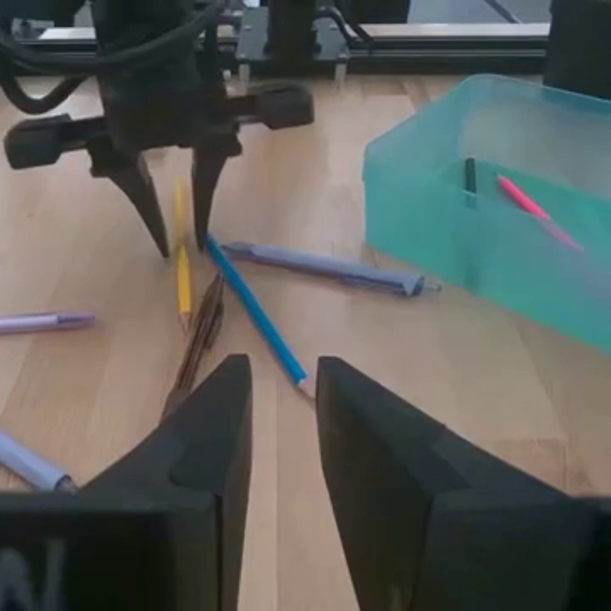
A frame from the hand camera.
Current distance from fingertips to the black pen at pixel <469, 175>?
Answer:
0.408 metres
